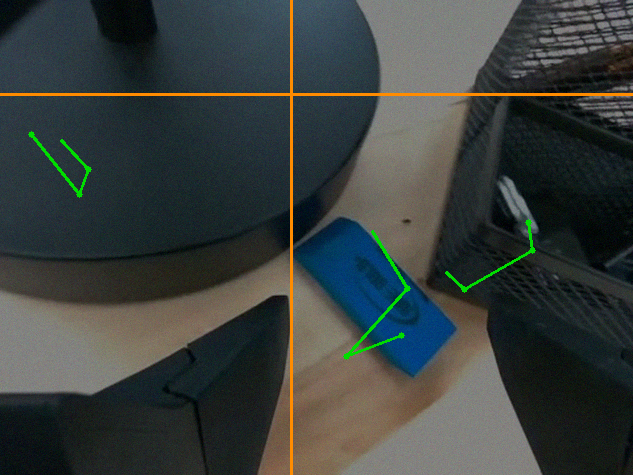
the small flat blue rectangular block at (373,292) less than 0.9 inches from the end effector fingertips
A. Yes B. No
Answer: A.
